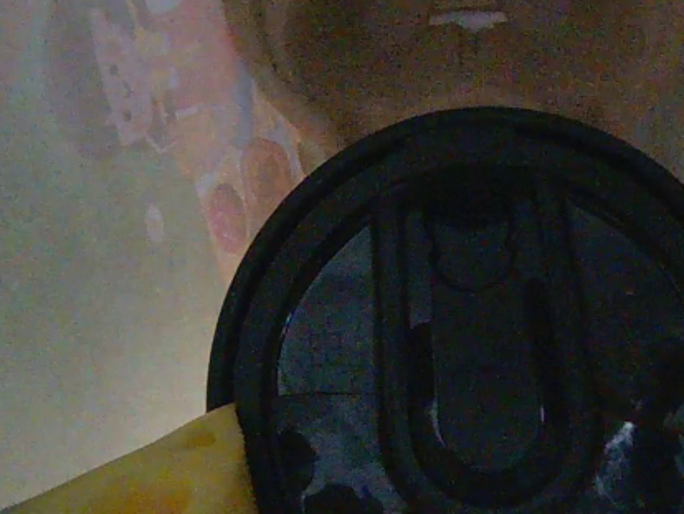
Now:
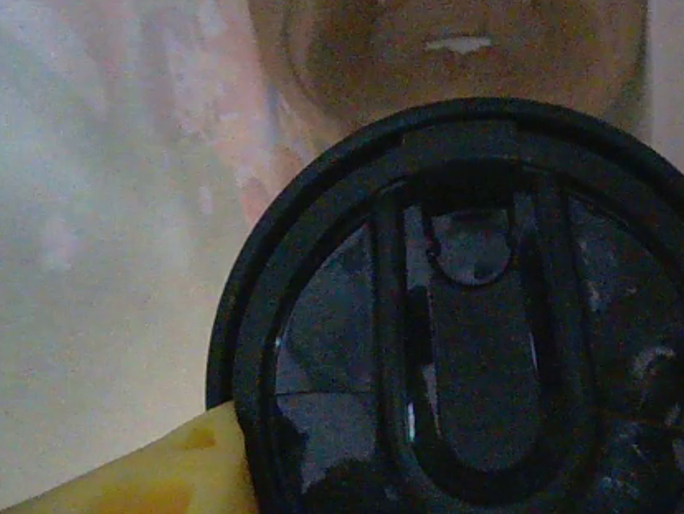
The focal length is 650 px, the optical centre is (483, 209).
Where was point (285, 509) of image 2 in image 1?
on the gripper
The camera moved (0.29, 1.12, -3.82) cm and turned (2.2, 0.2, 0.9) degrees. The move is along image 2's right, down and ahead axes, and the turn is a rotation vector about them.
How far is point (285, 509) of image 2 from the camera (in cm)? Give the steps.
In image 1: it moves with the camera, so can't triangulate
Depth by eye ≈ 8.4 cm
